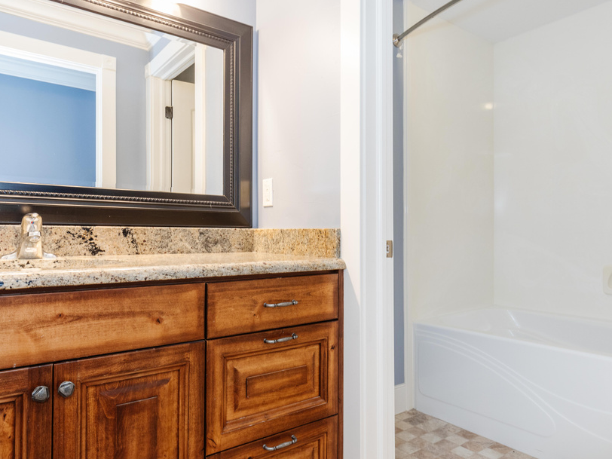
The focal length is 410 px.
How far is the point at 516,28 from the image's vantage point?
109 inches

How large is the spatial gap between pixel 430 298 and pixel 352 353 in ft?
4.37

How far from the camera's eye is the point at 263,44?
1728 millimetres

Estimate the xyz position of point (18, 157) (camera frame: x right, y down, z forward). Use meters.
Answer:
(-0.90, -0.23, 1.23)

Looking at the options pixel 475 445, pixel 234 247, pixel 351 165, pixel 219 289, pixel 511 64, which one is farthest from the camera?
pixel 511 64

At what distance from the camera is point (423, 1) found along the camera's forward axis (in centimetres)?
242

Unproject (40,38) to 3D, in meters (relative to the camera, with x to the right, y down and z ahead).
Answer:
(-0.86, -0.62, 1.28)

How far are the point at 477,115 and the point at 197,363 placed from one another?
2615mm

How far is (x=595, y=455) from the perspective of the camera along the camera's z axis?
5.41 feet

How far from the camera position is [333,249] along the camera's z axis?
1.32 meters

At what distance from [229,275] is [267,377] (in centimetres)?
31

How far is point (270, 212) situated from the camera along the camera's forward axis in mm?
1666

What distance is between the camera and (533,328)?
8.87ft

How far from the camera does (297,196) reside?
1.52 metres

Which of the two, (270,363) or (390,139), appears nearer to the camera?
(270,363)

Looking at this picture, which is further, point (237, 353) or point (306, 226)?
point (306, 226)

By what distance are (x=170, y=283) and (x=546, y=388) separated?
5.57 ft

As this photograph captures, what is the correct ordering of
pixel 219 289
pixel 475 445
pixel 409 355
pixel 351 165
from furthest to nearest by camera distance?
pixel 409 355 > pixel 475 445 > pixel 351 165 > pixel 219 289

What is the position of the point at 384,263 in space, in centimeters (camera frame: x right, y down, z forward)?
(24, 11, 130)

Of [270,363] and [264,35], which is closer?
[270,363]

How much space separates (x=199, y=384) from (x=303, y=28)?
127 centimetres

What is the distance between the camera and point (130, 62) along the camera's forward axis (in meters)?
1.45

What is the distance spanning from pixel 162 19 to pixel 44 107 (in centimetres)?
56
